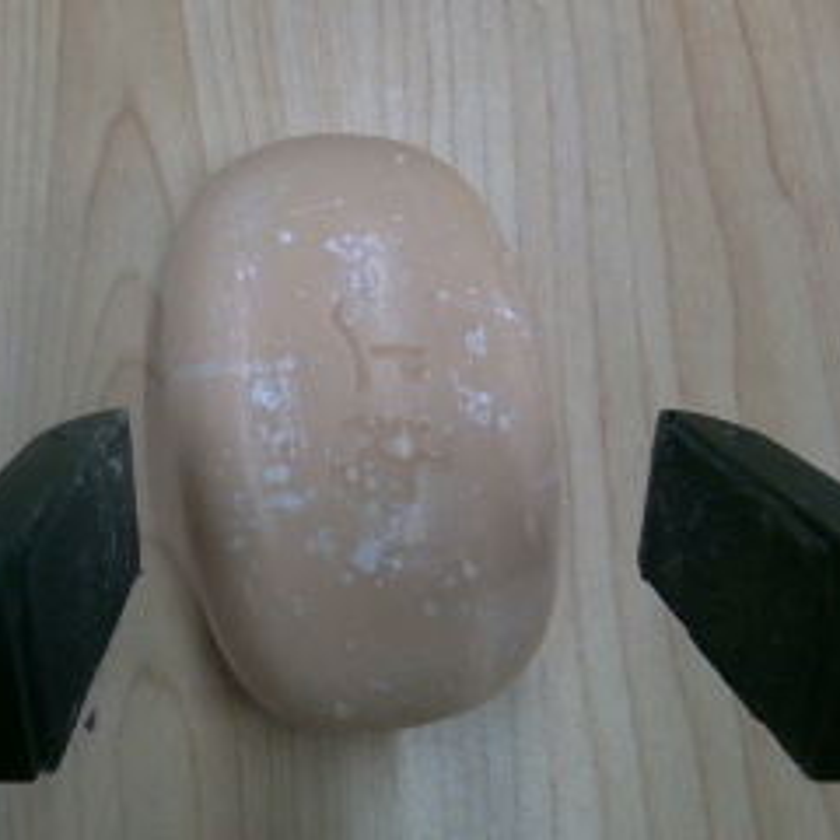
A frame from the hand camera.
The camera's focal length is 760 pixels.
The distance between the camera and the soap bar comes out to 4.1 inches.
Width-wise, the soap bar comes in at 2.2 inches.
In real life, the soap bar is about 3.4 inches long.
